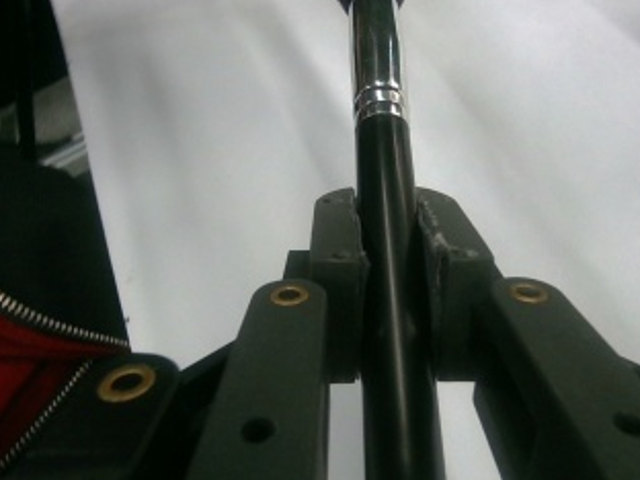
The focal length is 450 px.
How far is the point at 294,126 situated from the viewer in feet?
0.748

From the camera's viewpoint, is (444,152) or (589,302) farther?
(444,152)

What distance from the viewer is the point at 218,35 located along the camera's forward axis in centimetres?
27.7

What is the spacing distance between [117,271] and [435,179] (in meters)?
0.153

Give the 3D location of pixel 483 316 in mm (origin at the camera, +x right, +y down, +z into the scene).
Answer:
(26, 12, 69)

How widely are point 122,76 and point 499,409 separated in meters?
0.292

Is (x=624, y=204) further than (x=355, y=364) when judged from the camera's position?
Yes

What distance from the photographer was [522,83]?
0.203 meters

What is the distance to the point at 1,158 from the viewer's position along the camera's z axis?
0.265 meters

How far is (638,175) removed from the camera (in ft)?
0.553

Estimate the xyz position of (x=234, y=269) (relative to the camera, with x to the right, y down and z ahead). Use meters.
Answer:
(-0.037, 0.013, 0.200)

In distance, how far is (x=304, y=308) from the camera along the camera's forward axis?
69 mm

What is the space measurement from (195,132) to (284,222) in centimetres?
8.2

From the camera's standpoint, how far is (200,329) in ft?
0.628

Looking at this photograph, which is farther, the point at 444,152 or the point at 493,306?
the point at 444,152

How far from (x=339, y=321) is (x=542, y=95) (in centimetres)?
17.4

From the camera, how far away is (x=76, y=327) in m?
0.195

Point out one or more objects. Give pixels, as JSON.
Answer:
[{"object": "black handle", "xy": [382, 179]}]
